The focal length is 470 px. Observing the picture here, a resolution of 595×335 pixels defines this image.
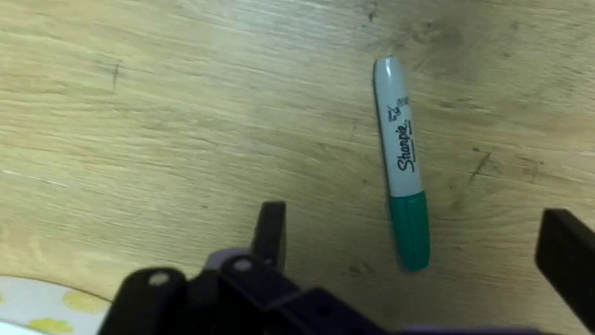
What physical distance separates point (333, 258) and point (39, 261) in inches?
7.86

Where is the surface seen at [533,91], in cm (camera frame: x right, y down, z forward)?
(14.9, -4.8, 29.6)

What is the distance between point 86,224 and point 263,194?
0.120m

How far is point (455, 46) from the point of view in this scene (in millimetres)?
292

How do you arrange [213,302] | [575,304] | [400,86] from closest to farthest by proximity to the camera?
[213,302] → [575,304] → [400,86]

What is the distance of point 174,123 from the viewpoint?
305mm

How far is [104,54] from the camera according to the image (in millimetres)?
298

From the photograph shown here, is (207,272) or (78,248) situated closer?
(207,272)

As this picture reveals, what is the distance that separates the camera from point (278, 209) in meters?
0.153

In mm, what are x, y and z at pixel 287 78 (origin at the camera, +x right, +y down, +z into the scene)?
(-6, -55, 298)

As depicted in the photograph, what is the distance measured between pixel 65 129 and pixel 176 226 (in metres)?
0.093

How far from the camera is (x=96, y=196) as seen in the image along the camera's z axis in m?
0.316

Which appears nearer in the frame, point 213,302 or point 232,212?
point 213,302

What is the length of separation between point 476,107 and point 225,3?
6.63 inches

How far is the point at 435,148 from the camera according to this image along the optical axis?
11.99 inches

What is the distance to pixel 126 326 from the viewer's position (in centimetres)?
9.8

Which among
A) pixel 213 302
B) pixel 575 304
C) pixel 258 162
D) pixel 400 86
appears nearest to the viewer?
pixel 213 302

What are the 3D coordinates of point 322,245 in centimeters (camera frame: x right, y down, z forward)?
(1.7, 5.3, 31.9)

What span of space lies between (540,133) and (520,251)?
8.1cm

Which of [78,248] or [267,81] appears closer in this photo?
[267,81]

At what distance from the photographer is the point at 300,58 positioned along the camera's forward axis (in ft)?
0.969

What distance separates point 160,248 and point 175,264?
0.048 feet

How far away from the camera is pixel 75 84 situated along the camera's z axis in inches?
11.91
